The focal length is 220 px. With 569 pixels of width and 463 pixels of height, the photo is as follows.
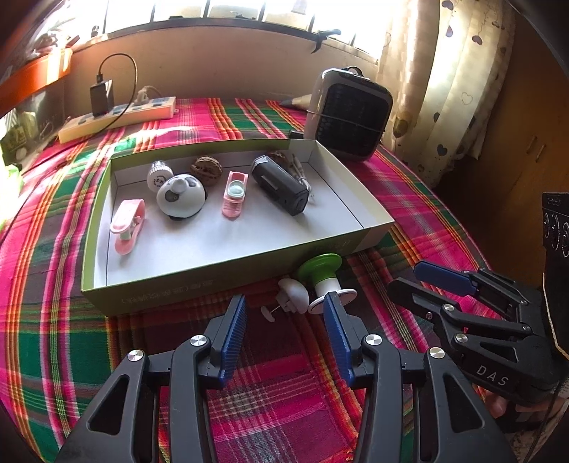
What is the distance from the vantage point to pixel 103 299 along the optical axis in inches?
3.54

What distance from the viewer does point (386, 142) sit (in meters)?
0.496

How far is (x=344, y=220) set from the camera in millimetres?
217

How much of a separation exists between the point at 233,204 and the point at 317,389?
0.153 meters

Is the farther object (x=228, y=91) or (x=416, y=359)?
(x=228, y=91)

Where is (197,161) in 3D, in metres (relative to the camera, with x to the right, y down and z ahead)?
(-0.083, -0.076, 0.186)

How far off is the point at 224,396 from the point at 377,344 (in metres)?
0.090

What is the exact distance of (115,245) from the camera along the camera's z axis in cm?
12.9

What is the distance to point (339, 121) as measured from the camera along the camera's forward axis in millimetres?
262

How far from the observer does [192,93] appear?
42.8 centimetres

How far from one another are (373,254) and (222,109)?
1.268 feet

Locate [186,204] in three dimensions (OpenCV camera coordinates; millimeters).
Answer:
(-81, -31, 168)

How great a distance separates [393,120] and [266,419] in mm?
592

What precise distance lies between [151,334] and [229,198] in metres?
0.117

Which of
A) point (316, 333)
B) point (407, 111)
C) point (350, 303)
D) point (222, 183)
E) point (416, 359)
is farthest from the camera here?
point (407, 111)

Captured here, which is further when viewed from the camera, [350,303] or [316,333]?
[350,303]

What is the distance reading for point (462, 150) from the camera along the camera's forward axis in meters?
0.638

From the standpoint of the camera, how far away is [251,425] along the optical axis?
9.2cm

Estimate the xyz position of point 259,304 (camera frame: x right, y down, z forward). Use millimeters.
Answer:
(-17, 42, 144)

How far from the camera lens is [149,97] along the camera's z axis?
318 millimetres

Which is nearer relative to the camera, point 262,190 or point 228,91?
point 262,190

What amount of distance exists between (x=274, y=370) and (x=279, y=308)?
43 millimetres

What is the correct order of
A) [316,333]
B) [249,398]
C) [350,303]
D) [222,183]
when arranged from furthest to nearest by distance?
[222,183] > [350,303] > [316,333] > [249,398]
